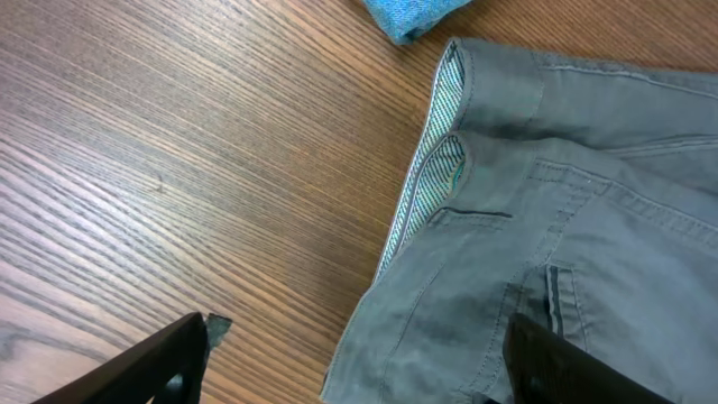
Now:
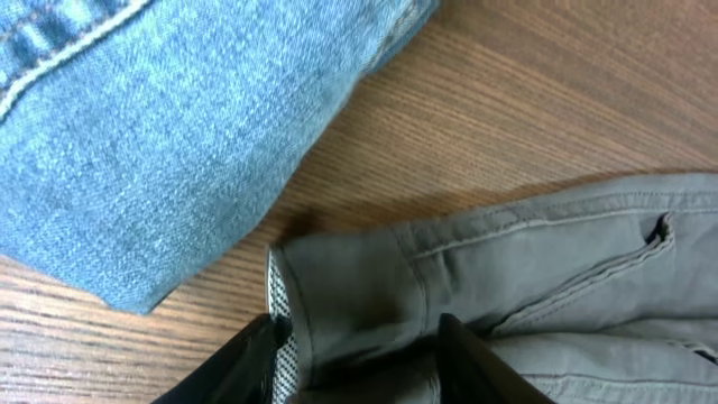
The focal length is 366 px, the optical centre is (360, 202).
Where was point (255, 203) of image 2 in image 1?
out of view
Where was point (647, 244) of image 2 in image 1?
out of view
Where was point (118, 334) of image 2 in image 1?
[353, 74]
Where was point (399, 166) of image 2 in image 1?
[551, 17]
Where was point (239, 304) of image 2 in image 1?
[421, 79]
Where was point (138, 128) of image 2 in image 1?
out of view
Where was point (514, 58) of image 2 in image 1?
out of view
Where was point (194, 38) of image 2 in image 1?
out of view
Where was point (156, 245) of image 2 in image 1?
out of view
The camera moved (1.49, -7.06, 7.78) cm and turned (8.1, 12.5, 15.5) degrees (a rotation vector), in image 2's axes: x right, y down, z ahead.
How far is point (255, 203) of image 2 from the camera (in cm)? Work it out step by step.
Same point in image 1: out of view, so can't triangulate
Depth by eye: about 7.7 cm
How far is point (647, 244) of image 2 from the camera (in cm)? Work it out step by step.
Same point in image 1: out of view, so can't triangulate
Depth by eye: about 17.7 cm
